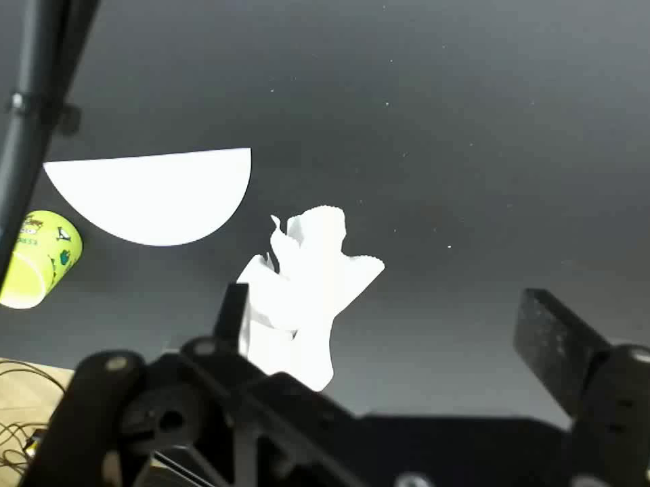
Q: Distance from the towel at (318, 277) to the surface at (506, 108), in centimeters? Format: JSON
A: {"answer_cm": 29.7}
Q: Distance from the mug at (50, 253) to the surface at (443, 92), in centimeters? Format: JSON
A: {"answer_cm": 48.3}
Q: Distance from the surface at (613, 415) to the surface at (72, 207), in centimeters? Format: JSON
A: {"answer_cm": 64.5}
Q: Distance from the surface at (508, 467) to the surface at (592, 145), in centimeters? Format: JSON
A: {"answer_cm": 53.3}
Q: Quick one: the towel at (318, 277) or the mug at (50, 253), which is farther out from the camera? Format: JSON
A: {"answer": "mug"}
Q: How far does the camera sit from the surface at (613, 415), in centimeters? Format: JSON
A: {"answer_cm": 9.1}
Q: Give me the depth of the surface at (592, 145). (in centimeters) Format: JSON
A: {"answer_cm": 53.7}
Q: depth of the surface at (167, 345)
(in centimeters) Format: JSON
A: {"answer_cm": 72.5}
